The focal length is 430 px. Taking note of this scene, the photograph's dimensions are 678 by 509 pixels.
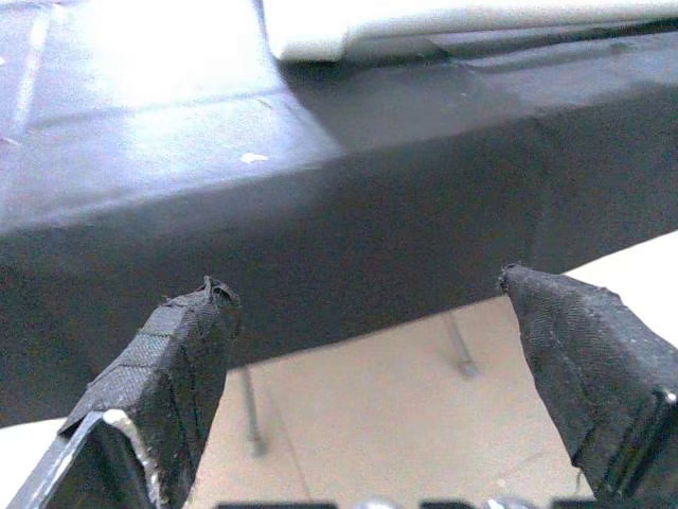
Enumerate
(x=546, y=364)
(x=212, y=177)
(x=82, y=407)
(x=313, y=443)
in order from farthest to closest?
(x=313, y=443) → (x=212, y=177) → (x=546, y=364) → (x=82, y=407)

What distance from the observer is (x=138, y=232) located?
22.3 cm

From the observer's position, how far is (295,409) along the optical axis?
0.81 metres

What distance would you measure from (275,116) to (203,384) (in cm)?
21.7

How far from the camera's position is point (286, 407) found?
32.07 inches

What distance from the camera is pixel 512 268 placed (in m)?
0.11

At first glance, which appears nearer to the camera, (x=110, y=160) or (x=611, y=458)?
(x=611, y=458)

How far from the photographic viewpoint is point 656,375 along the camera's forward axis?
0.06m

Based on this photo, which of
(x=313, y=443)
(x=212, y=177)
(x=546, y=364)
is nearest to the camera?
(x=546, y=364)

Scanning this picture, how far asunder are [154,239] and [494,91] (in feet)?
0.79

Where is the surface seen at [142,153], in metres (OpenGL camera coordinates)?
(-0.112, 0.057, -0.239)

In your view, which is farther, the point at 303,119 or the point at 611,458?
the point at 303,119

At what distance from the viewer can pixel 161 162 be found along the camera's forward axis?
23.5cm

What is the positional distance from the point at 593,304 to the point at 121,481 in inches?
3.28

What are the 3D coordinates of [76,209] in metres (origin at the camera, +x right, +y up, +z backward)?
(-0.133, 0.023, -0.214)

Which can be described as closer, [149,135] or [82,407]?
[82,407]

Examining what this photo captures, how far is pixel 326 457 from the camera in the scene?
0.76m

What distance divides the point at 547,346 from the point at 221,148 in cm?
20.9

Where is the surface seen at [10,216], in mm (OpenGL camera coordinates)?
(-162, 18, -207)

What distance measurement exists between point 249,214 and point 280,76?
0.12 metres

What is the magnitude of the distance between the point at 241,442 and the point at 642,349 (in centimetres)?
81.4

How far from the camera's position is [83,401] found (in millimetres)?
62

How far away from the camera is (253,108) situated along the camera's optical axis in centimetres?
27.3
